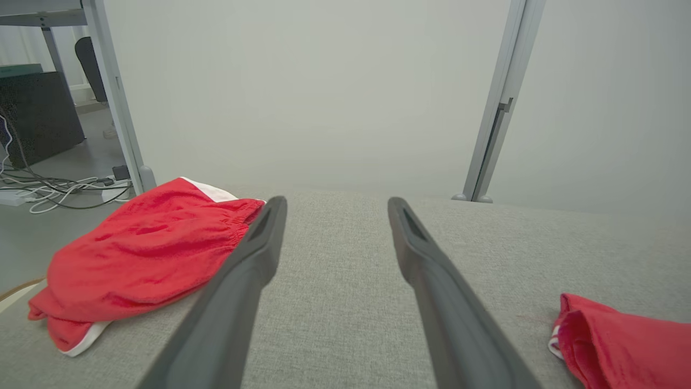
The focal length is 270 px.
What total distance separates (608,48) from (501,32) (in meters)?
0.235

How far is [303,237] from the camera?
0.322m

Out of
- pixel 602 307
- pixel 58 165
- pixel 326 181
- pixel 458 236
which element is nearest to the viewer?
pixel 602 307

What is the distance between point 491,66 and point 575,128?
263 millimetres

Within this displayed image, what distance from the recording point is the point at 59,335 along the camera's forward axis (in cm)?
18.4

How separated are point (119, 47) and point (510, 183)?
3.609 ft

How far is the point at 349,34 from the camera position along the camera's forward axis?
59.1 cm

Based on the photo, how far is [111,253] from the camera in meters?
0.237

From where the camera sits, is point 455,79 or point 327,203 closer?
point 327,203

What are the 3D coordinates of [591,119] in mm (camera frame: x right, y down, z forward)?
(583, -161, 600)

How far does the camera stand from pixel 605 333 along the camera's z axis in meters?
0.169

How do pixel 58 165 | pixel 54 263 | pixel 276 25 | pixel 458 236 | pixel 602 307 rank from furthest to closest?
pixel 58 165 → pixel 276 25 → pixel 458 236 → pixel 54 263 → pixel 602 307

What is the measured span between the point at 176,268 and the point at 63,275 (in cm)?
9.2

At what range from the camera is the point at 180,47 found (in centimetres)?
64.8

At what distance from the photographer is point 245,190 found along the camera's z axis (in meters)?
0.457

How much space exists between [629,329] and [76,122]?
239.1 cm

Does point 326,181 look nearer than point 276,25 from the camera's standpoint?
No

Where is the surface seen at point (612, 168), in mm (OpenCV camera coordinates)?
(680, -48, 641)

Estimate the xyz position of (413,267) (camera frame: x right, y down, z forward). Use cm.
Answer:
(2.0, 2.3, 7.7)

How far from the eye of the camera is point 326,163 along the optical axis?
2.410 ft

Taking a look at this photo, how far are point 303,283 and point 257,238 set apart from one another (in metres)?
0.191

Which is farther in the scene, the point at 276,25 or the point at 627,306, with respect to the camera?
the point at 276,25

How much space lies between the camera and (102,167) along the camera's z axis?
134.5 cm
